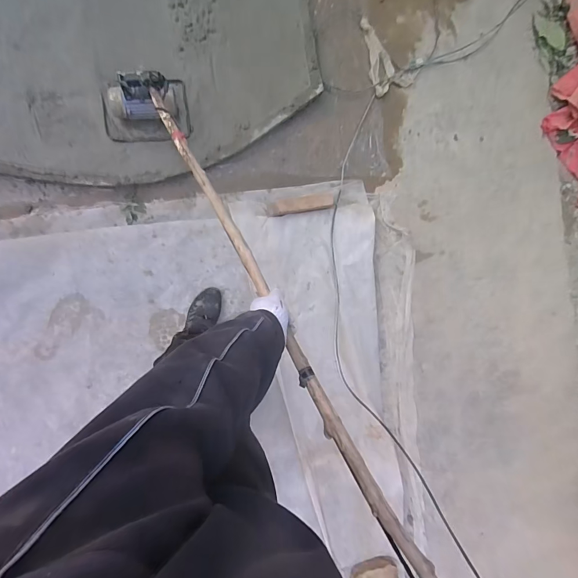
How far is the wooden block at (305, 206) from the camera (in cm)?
129.1
